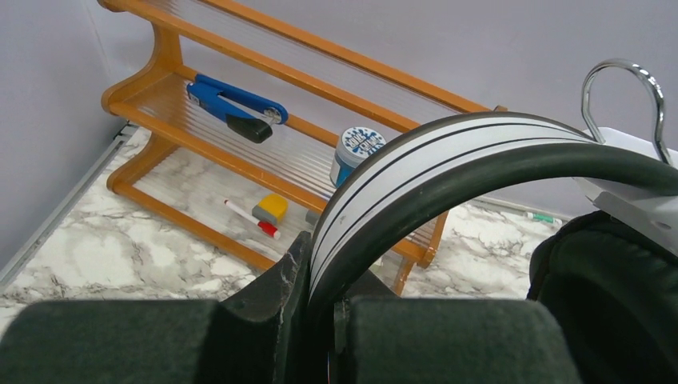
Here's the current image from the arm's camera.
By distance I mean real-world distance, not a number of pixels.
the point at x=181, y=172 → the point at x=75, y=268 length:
22.1 cm
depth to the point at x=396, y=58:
54.8 cm
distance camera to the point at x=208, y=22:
46.0 cm
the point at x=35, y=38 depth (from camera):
47.2 cm
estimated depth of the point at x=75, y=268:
48.3 cm
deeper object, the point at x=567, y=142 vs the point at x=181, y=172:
the point at x=181, y=172
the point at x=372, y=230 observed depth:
7.9 cm
